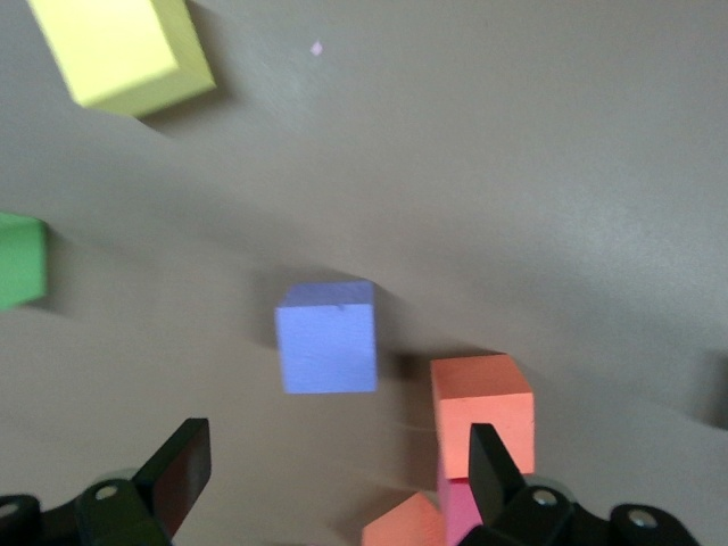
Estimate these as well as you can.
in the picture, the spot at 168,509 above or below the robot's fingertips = below
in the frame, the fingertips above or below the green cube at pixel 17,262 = below
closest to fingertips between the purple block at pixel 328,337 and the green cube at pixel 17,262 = purple block
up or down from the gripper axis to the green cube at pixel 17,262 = up
